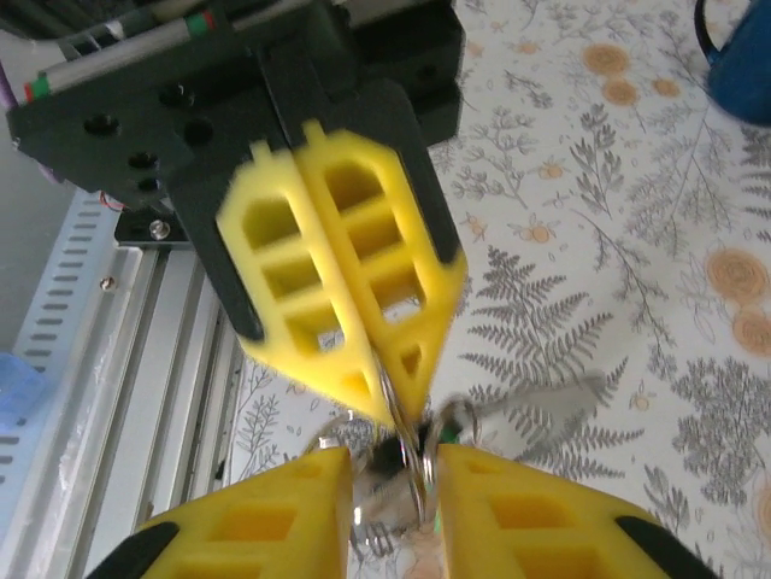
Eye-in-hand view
(1) Is the blue mug near (740, 72) less than 20 centimeters from where the fingers end? (Y/N)
Solution: N.
